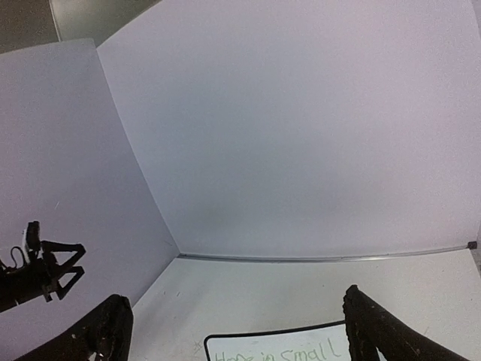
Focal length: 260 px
Laterally, the whiteboard located at (323, 342) lies away from the gripper tips by 0.145 metres to the right.
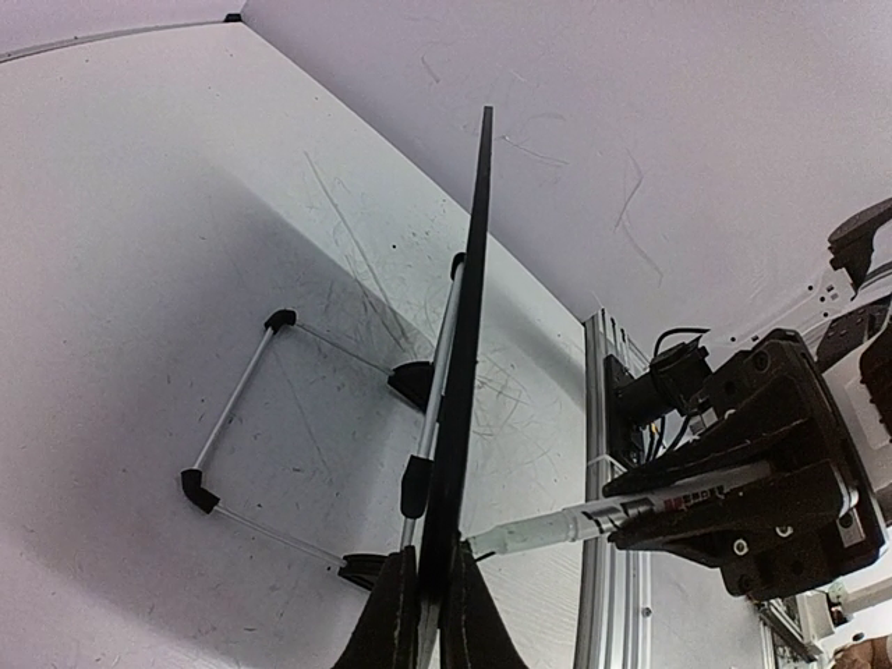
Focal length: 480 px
Laterally, the white marker located at (593, 519) lies away from the gripper tips by 0.042 metres to the right.
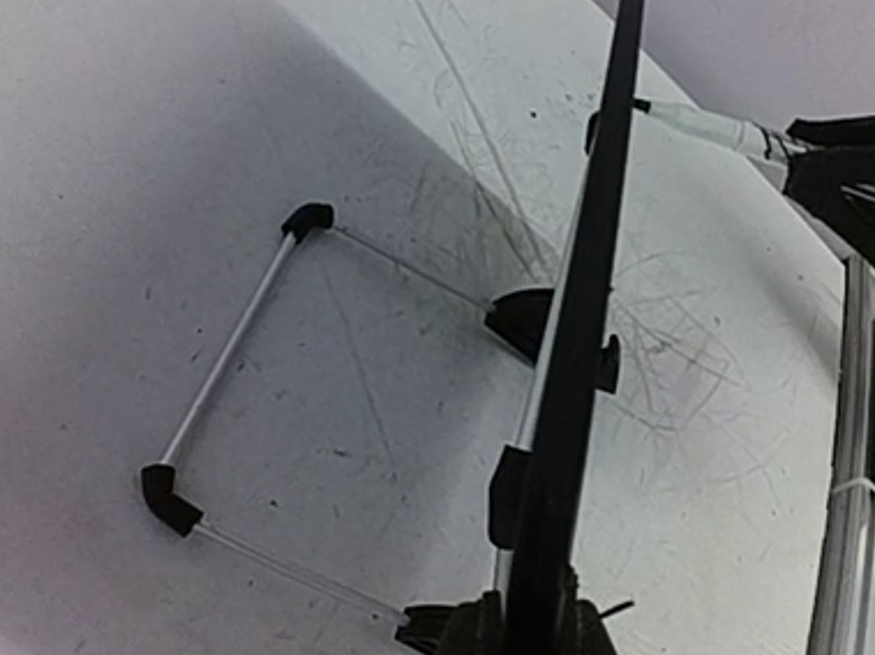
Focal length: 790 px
Laterally, the marker located at (744, 137) lies away from the gripper tips by 0.064 metres to the right.
